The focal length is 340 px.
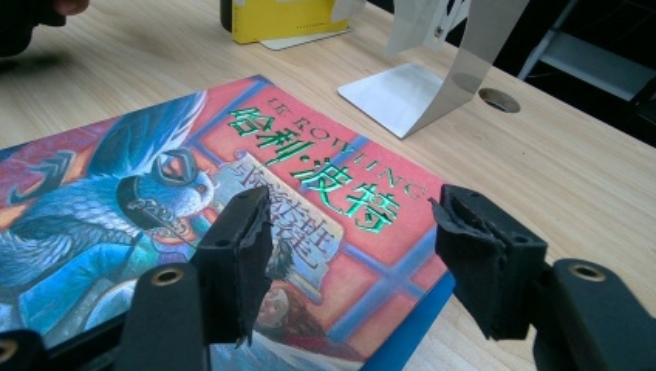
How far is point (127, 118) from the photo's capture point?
0.173 m

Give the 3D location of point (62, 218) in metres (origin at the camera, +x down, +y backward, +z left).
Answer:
(0.013, -0.129, 0.102)

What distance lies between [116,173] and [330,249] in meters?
0.100

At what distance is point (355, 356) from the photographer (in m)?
0.109

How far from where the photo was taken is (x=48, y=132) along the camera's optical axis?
0.714ft

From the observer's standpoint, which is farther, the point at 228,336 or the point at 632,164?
the point at 632,164

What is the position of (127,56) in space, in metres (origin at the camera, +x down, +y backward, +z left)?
(-0.114, -0.294, 0.176)

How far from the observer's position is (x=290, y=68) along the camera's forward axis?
336 millimetres

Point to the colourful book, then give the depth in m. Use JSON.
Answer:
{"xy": [155, 192], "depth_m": 0.145}

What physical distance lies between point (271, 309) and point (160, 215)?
66 mm

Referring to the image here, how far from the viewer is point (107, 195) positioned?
0.458 feet

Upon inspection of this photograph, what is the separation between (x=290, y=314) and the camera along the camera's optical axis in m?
0.111

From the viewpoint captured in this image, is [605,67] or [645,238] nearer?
[645,238]

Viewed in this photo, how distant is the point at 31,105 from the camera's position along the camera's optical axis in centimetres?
23.1

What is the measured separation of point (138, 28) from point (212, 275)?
355 mm

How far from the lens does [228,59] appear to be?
324mm

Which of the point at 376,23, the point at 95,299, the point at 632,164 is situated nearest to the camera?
the point at 95,299

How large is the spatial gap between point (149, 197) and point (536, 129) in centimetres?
36.8
